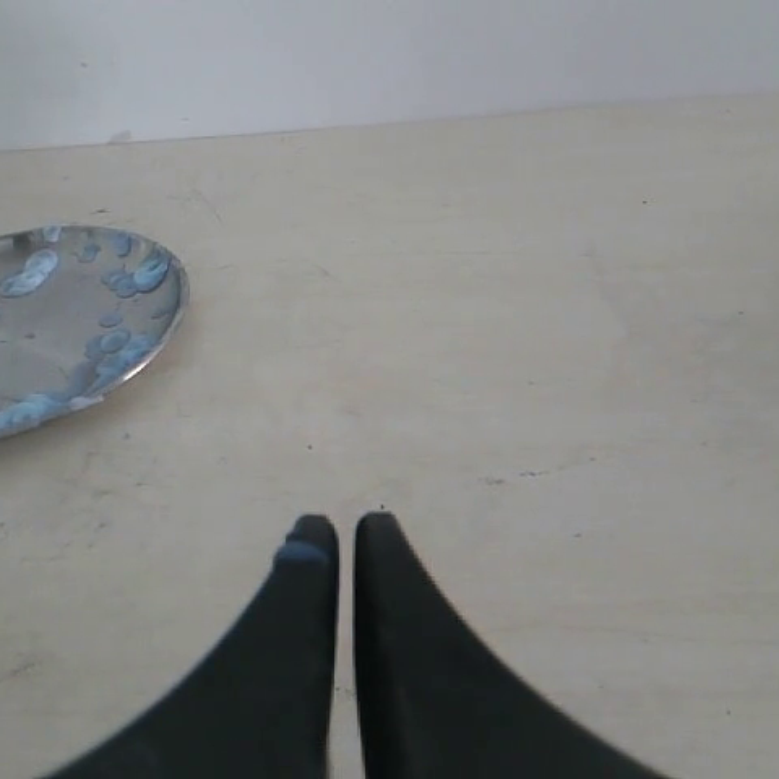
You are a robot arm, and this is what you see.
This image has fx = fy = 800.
In this image, is the steel plate near (0, 333) less than 0.2 m from the tips of the fingers? Answer in JSON.

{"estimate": false}

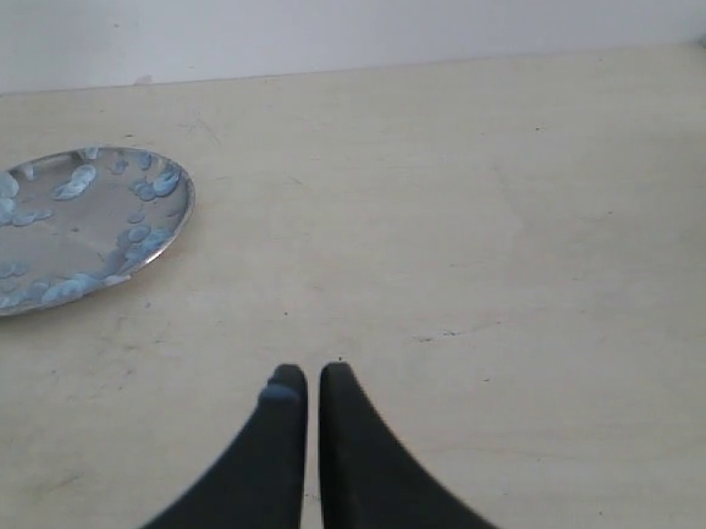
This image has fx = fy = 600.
In this image, is the steel plate near (51, 226) less than 0.5 m from the tips of the fingers? Answer in JSON.

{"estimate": true}

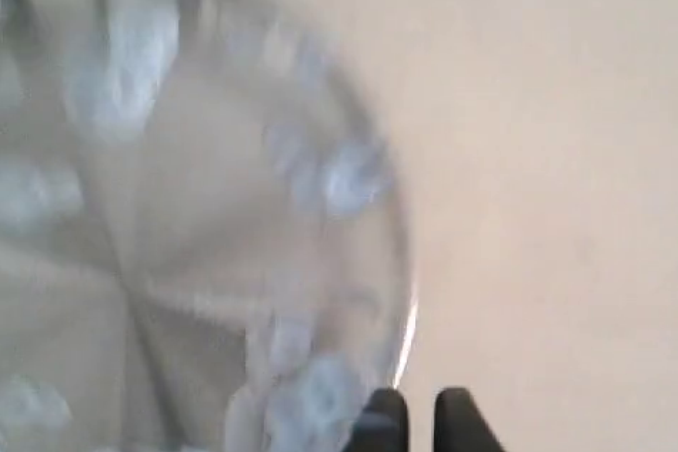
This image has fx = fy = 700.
In this image, is the plate near (159, 297) less than 0.08 m from the tips of the fingers? Answer in JSON.

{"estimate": false}

